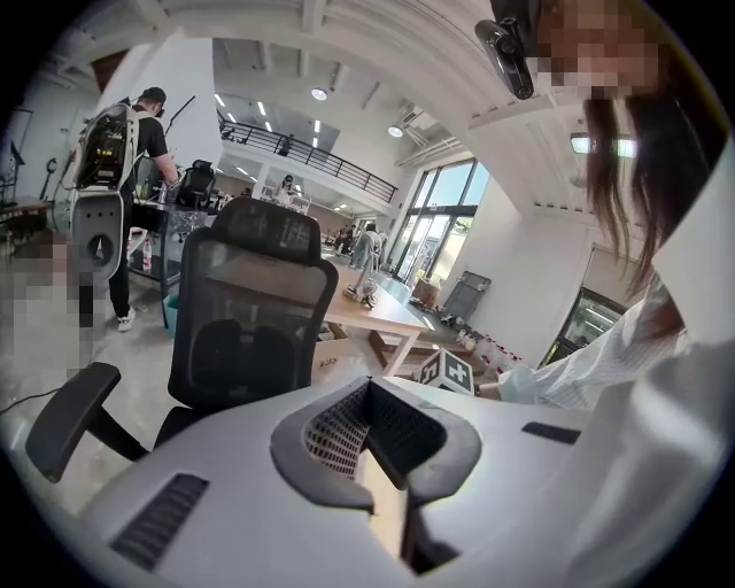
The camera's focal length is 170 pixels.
camera-to-spot at x=436, y=237 distance (feet) = 15.2
distance camera to the spot at x=241, y=315 (feet) = 1.5
camera range to the spot at x=482, y=331 (feet) = 8.6
real distance the spot at x=436, y=237 to the spot at x=241, y=315 (feet) = 16.6
